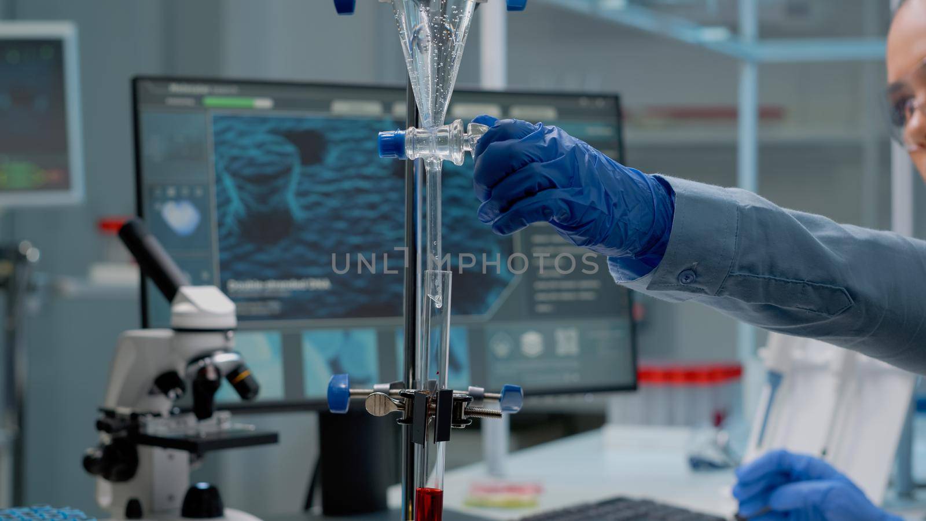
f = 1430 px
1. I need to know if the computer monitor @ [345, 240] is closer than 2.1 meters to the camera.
Yes.
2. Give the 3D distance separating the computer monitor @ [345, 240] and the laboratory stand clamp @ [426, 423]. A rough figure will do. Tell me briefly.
0.5 meters
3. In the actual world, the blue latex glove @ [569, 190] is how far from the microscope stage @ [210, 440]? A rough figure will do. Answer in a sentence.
I'd say 0.5 meters.
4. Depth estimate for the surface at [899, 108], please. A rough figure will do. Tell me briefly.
Around 1.7 meters.
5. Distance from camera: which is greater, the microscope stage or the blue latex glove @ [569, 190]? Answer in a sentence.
The microscope stage is further away.
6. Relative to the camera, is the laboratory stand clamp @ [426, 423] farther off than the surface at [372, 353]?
No.
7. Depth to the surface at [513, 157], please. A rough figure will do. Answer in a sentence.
It's about 1.1 meters away.
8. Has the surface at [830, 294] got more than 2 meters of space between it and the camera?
No.
